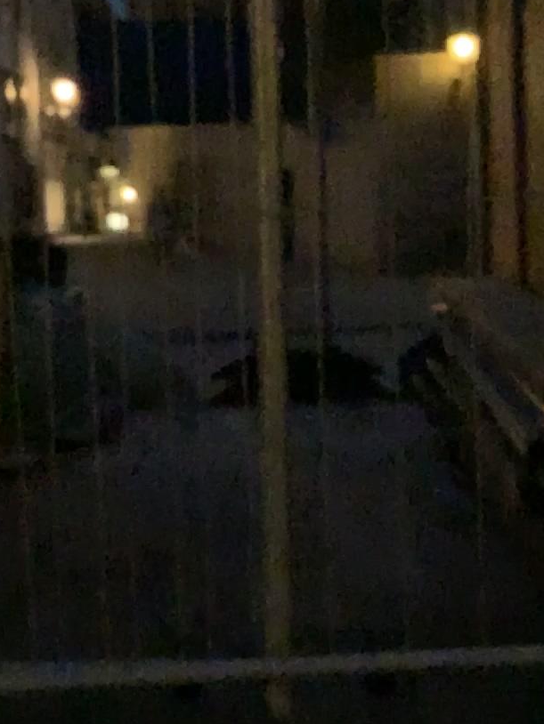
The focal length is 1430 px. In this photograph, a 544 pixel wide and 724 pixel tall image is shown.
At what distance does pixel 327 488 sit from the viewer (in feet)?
13.7

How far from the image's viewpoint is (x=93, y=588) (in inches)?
133

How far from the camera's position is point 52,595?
11.0 feet

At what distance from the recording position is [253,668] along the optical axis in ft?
6.27
